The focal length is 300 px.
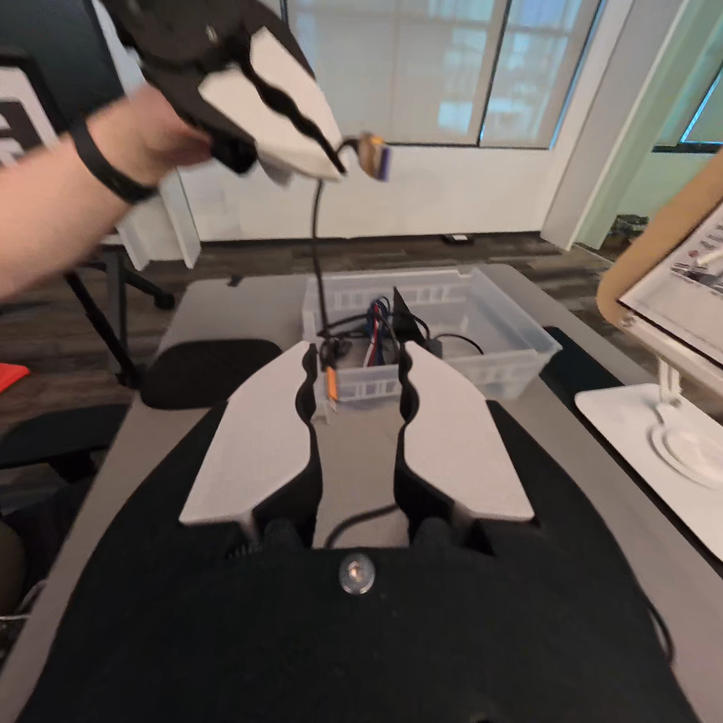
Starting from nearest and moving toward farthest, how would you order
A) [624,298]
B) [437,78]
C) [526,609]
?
[526,609]
[624,298]
[437,78]

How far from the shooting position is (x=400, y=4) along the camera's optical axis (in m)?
2.027

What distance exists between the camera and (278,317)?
55.8 cm

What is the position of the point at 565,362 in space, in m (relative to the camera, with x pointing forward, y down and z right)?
(0.490, 0.002, 0.330)

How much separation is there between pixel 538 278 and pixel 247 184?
2.447 metres

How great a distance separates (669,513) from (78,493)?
75.0 centimetres

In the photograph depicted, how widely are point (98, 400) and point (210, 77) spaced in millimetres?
1580

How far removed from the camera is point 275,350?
46.5 cm

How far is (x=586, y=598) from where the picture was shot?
5.1cm

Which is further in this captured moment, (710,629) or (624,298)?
(624,298)

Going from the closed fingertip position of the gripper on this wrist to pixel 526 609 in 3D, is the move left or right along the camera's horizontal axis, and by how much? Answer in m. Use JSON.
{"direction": "right", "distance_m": 0.026}

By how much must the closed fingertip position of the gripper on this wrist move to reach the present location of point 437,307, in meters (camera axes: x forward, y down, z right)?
(0.381, -0.087, 0.132)

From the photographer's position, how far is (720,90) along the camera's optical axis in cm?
275.4

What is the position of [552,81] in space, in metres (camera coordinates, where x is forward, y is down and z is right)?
(2.445, -2.259, 1.537)

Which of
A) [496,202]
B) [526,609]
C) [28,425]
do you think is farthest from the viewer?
[496,202]

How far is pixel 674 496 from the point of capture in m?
0.322

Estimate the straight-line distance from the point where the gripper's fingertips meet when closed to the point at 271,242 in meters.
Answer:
2.968

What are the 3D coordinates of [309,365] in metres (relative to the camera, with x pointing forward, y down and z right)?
(0.114, 0.001, -0.020)

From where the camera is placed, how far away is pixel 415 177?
2.631 meters

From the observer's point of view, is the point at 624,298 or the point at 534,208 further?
the point at 534,208

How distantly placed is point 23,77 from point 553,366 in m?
1.027

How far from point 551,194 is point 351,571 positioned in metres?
3.830

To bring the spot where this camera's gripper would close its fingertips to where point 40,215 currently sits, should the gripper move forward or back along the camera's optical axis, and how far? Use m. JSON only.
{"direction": "forward", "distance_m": 0.117}

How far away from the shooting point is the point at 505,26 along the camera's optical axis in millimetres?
2192

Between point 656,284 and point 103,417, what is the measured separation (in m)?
0.781

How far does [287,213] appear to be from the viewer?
260.6 centimetres

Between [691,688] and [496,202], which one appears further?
[496,202]
